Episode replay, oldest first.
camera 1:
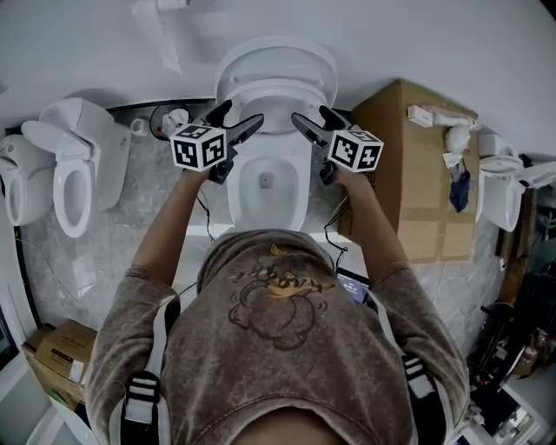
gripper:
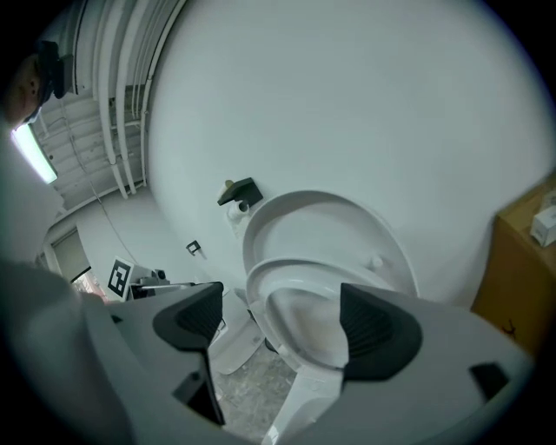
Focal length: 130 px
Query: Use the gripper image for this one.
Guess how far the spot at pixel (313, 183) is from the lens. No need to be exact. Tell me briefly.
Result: The spot at pixel (313, 183) sits 39 cm from the camera.
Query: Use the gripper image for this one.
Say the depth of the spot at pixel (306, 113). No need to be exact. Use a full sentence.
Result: From where the picture was taken, the spot at pixel (306, 113) is about 30 cm away.
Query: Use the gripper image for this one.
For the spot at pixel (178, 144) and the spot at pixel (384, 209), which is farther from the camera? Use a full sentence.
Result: Between the spot at pixel (178, 144) and the spot at pixel (384, 209), the greater distance from the camera belongs to the spot at pixel (178, 144).
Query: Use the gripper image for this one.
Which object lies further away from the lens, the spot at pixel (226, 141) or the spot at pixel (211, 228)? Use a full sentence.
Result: Between the spot at pixel (211, 228) and the spot at pixel (226, 141), the one that lies farther from the camera is the spot at pixel (211, 228).
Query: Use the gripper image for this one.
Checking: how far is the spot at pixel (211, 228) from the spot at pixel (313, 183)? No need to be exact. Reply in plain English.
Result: Straight-line distance, the spot at pixel (211, 228) to the spot at pixel (313, 183): 79 cm.
